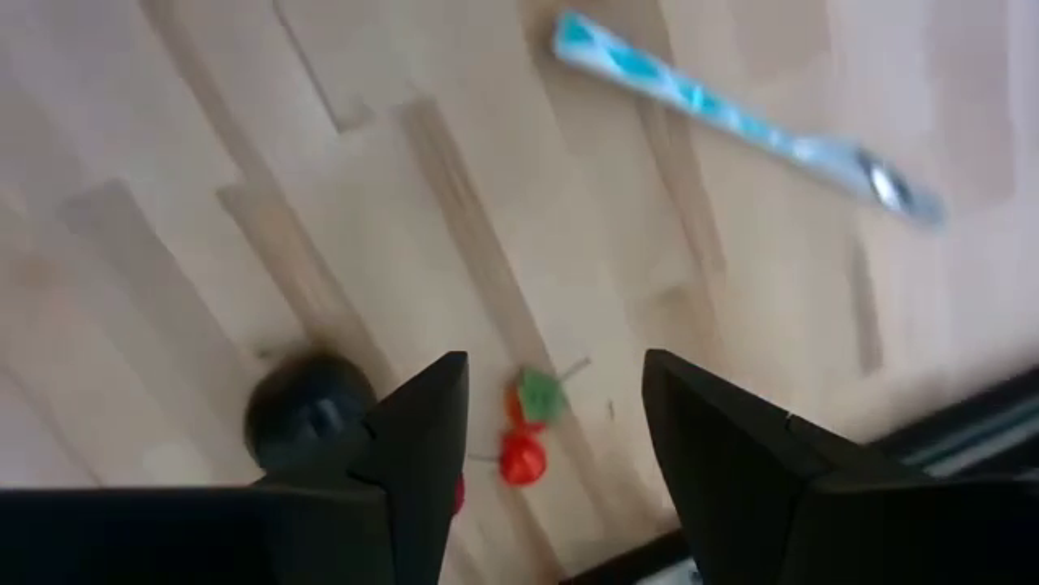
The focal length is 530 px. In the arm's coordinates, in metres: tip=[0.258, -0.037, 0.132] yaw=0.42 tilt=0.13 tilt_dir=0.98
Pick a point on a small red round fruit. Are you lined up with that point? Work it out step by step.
Small red round fruit: pixel (525, 462)
Where the gripper would land: (504, 243)
Offset right in the image ≈ 0.009 m
Offset up in the image ≈ -0.112 m
Image right, in the arm's axes = (cos(yaw), sin(yaw)) = (cos(0.42), sin(0.42)) = (0.913, 0.408)
Image up, in the arm's axes = (-sin(yaw), cos(yaw)) = (-0.408, 0.913)
Move = offset right × image right + offset up × image up = 0.009 × (0.913, 0.408) + (-0.112) × (-0.408, 0.913) = (0.054, -0.099) m
Goal = tip + move = (0.258, -0.037) + (0.054, -0.099) = (0.312, -0.136) m
Distance to move = √(0.054² + (-0.099)²) = 0.113 m
Lined up (within 0.02 m)? 0.113 ≥ 0.02, so no
